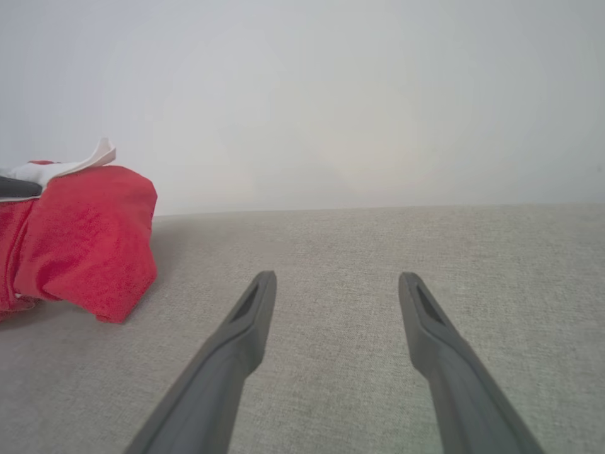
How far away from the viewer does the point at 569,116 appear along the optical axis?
14.54 inches

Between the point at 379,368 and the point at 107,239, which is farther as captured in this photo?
the point at 107,239

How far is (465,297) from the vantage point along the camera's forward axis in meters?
0.189

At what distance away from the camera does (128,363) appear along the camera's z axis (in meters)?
0.231

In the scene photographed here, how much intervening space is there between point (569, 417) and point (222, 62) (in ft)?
1.914

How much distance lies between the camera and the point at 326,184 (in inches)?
22.17

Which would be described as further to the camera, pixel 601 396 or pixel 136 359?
pixel 136 359

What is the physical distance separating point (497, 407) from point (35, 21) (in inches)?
34.52

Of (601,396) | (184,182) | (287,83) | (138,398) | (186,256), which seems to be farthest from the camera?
(184,182)

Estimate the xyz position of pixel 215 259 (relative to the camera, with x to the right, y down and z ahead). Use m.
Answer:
(-0.088, 0.033, 0.326)

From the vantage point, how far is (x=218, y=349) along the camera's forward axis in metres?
0.080

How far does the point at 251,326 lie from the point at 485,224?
0.242 m

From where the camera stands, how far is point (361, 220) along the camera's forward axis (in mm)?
318

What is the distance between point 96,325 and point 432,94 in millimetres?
474

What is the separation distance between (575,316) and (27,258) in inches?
14.82

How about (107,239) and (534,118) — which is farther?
(534,118)

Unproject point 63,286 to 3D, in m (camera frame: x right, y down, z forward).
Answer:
(-0.186, 0.046, 0.257)

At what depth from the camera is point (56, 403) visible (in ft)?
0.727

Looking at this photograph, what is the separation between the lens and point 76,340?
27.5 centimetres

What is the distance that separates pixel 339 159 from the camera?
0.528 metres

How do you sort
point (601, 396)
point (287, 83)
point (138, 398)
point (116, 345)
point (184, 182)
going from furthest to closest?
point (184, 182) → point (287, 83) → point (116, 345) → point (138, 398) → point (601, 396)

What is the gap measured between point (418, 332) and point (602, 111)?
1.560 ft

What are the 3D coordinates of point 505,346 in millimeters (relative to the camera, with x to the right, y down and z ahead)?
(107, 63, 154)
